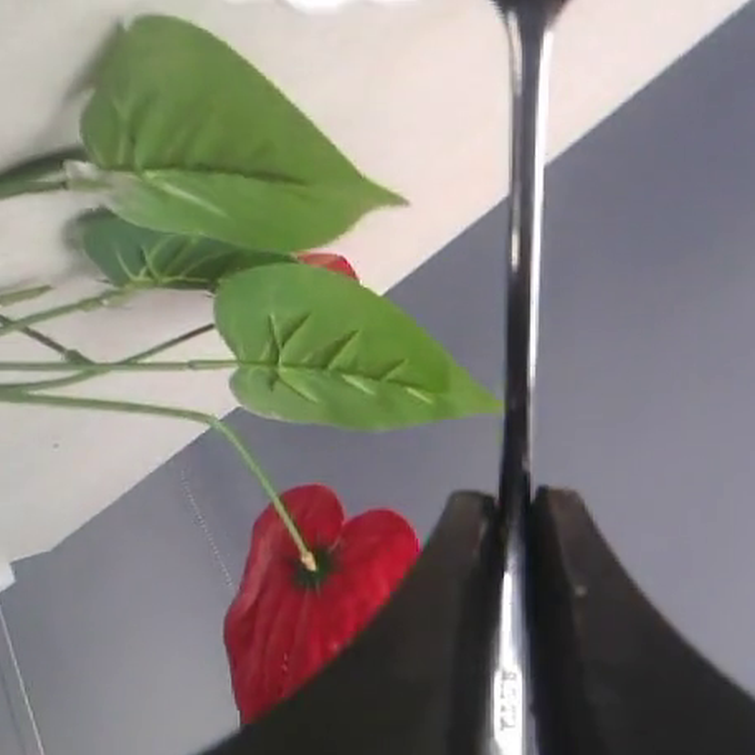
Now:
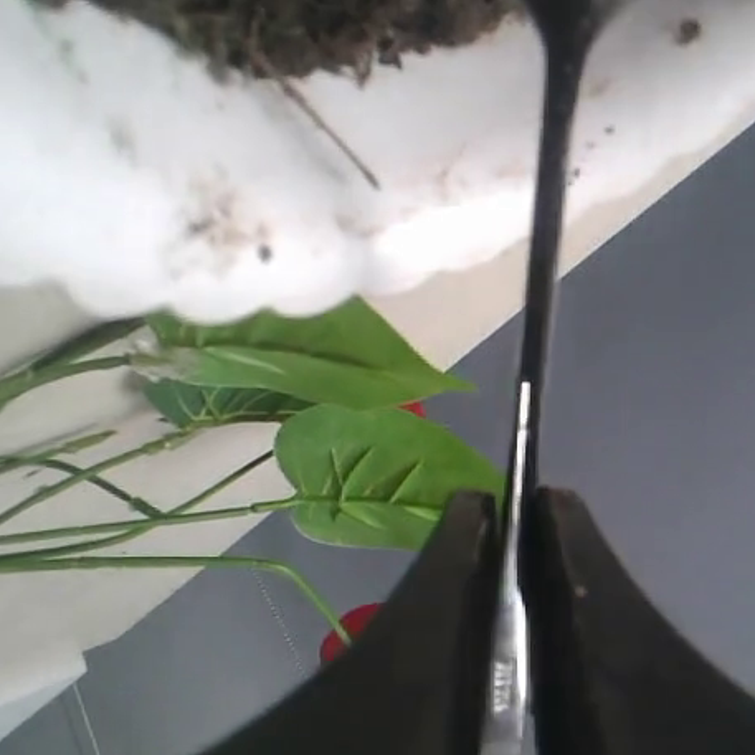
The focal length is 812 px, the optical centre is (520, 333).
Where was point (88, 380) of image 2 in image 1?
[26, 220]
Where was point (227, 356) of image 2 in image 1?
[166, 188]
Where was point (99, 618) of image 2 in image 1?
[31, 525]
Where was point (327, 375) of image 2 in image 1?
[266, 206]
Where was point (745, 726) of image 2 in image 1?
on the gripper
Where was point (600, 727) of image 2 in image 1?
on the gripper
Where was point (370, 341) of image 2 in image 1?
[309, 161]
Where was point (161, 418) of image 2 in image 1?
[100, 280]
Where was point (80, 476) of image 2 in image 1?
[10, 327]
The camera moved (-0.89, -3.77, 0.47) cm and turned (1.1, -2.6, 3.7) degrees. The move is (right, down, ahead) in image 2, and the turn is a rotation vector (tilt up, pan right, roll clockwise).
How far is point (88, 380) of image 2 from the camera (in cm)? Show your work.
In image 1: (26, 220)
Lens distortion: small
Corrected for the turn = (26, 220) rotated by (-1.1, 2.6, -3.7) degrees = (71, 269)
Disparity in y = 269 − 380 = -111 px
Pixels from centre = 269 − 333 = -64 px
Depth = (focal length × move down − pixels from centre × move ahead) / disparity = (812 × (-3.77) − (-64) × 0.47) / (-111) = (-3061.24 − (-30.08)) / (-111) = -3031.16 / (-111) = 27.3 cm
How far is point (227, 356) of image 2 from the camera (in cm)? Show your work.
In image 1: (166, 188)
Lens distortion: small
Corrected for the turn = (166, 188) rotated by (-1.1, 2.6, -3.7) degrees = (202, 228)
Disparity in y = 228 − 356 = -128 px
Pixels from centre = 228 − 333 = -105 px
Depth = (focal length × move down − pixels from centre × move ahead) / disparity = (812 × (-3.77) − (-105) × 0.47) / (-128) = (-3061.24 − (-49.35)) / (-128) = -3011.89 / (-128) = 23.5 cm
